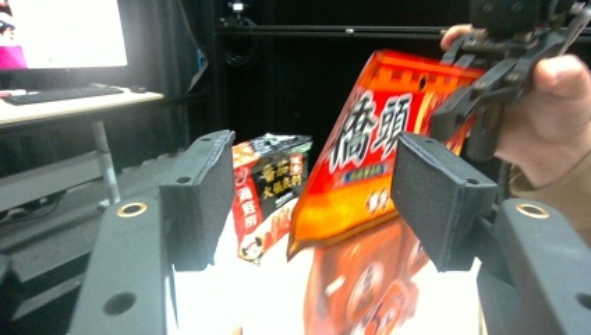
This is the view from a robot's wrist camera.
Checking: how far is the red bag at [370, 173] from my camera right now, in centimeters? 16.1
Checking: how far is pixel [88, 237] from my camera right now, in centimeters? 160.7
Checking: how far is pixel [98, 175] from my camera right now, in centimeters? 174.5
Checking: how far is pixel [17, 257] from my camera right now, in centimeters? 144.5
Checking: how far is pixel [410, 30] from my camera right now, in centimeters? 106.8
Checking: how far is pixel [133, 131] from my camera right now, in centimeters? 233.6
